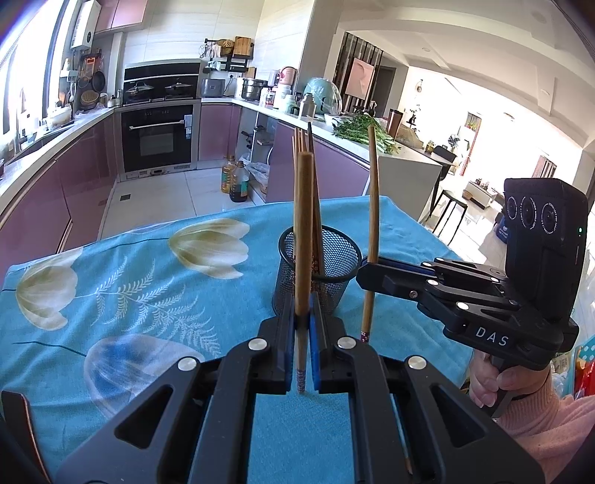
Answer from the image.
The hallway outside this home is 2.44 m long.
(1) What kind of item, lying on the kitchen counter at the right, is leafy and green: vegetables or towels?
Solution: Vegetables
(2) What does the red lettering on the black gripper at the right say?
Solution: The lettering on that gripper is white, not red, and it reads DAS.
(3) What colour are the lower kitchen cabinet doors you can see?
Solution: Purple
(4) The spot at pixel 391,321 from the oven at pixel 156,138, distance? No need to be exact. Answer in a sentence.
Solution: I get 240 cm.
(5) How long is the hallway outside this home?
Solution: The hallway outside this home is 2.44 m long.
